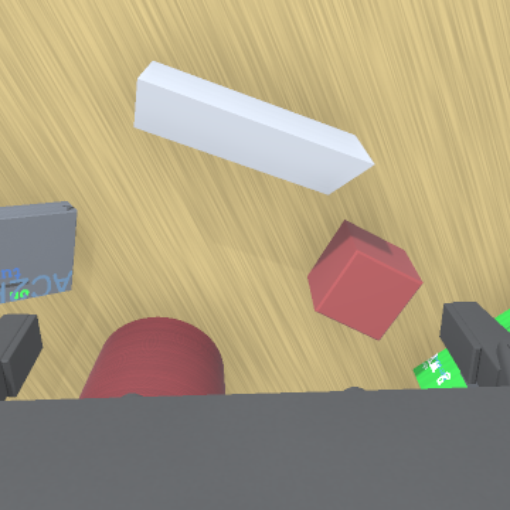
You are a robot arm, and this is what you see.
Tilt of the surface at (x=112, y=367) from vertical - 3 deg
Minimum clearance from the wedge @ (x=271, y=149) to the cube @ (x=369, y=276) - 1.6cm
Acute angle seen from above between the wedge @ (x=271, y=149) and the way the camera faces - 67 deg
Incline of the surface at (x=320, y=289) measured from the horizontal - 89 deg
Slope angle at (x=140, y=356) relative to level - 87 deg
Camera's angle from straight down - 26 deg
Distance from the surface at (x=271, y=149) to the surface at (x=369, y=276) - 7.5cm
